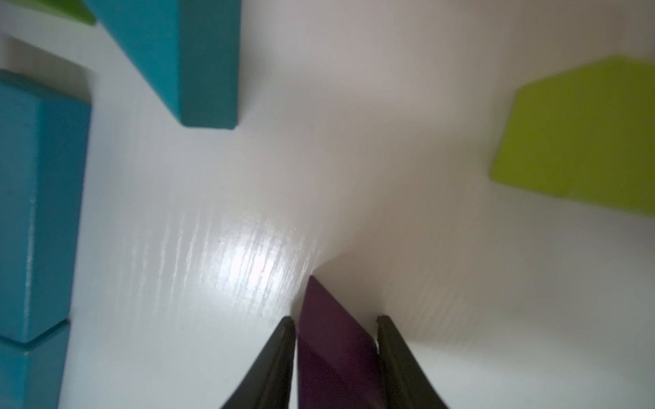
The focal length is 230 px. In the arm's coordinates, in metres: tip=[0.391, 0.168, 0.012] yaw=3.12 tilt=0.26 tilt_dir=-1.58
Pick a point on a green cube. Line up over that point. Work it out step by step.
Green cube: at (576, 149)
Spot straight below the gripper: (333, 331)
Error right in the image ≈ 0.062 m
Error up in the image ≈ 0.069 m
Image right, in the arm's axes = (cos(yaw), sin(yaw)) = (cos(3.12), sin(3.12)) = (-1.000, 0.022)
Image up, in the arm's axes = (-sin(yaw), cos(yaw)) = (-0.022, -1.000)
Move = error right × image right + error up × image up = 0.062 × (-1.000, 0.022) + 0.069 × (-0.022, -1.000) = (-0.064, -0.068) m
Target = tip + move = (0.391, 0.168) + (-0.064, -0.068) = (0.327, 0.100) m
Distance to move = √((-0.064)² + (-0.068)²) = 0.093 m
Lined up before moving (within 0.02 m)? 0.093 ≥ 0.02, so no
